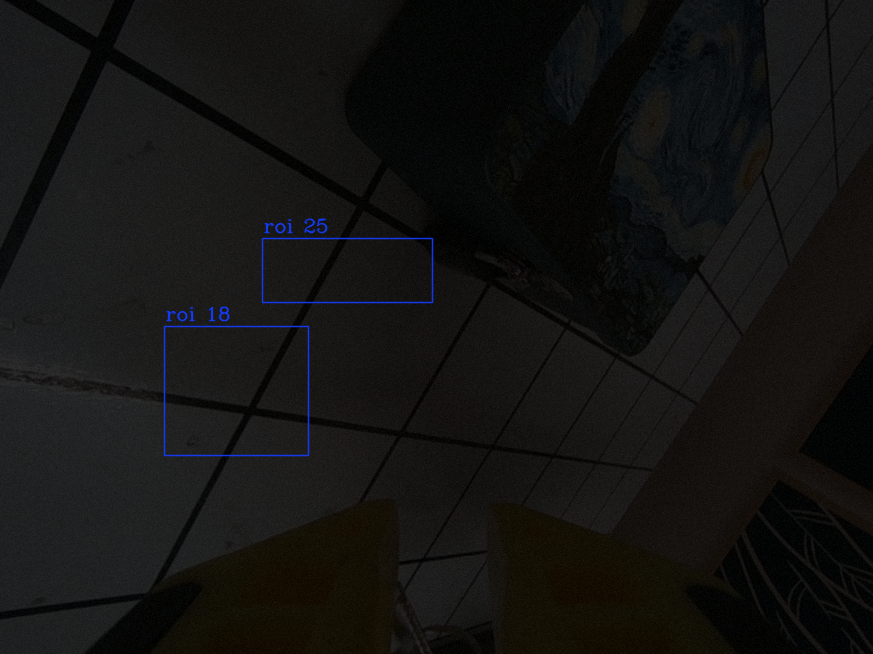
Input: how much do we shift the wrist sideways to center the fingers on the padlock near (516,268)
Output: 32 mm right, approximately.
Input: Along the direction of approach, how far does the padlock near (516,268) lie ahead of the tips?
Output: Roughly 142 mm ahead of the tips.
